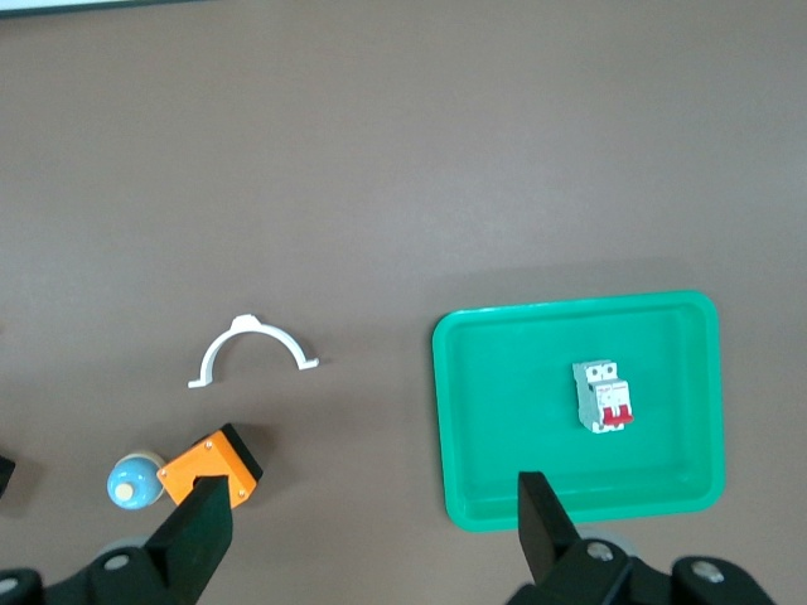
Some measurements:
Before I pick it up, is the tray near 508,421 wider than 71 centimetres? No
